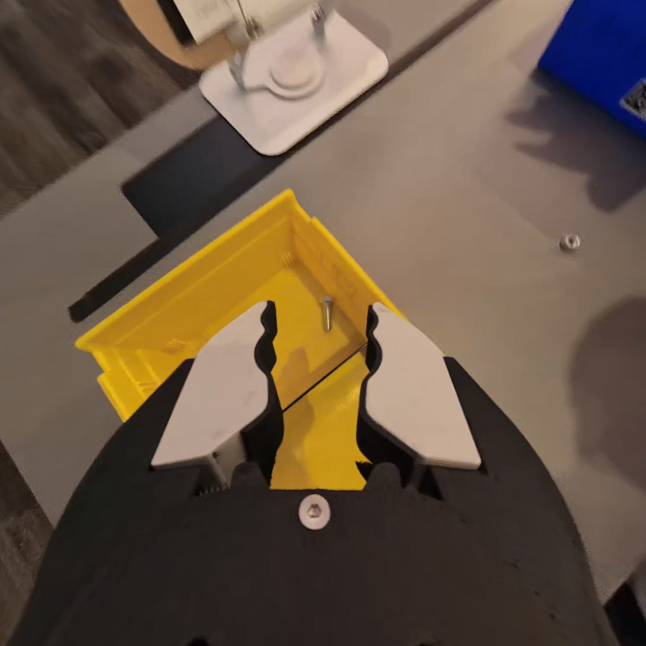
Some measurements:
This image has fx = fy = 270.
Seen from the camera, the bolt near (x=326, y=313) lies at a depth of 30.4 cm.
The camera is separated from the grey table near (x=454, y=210) by 33.5 cm.
The range from the camera to the yellow bin near (x=209, y=279) is 25.4 cm.
When point (x=269, y=353) and the nut near (x=569, y=242) are compared by distance to the camera, the closer is point (x=269, y=353).
In camera coordinates, point (x=540, y=96) has a depth of 35.9 cm.
Point (x=93, y=435) is at a depth of 29.8 cm.
